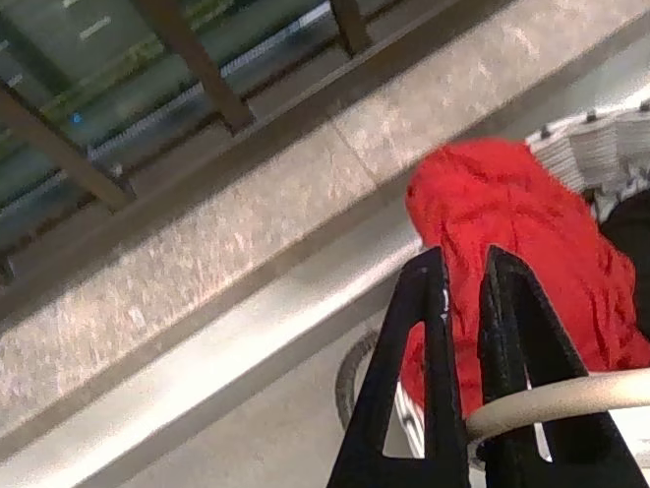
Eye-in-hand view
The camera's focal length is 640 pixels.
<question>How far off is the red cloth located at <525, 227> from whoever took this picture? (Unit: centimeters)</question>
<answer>44.2 cm</answer>
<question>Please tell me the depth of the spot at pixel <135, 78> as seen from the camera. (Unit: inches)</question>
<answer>21.9 in</answer>
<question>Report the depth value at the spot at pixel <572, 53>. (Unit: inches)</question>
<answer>23.6 in</answer>
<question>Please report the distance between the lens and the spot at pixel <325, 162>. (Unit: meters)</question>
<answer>0.623 m</answer>
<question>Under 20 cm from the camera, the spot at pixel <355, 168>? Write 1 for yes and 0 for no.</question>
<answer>0</answer>
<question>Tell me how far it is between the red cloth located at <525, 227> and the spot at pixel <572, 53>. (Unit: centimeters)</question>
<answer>25.0 cm</answer>
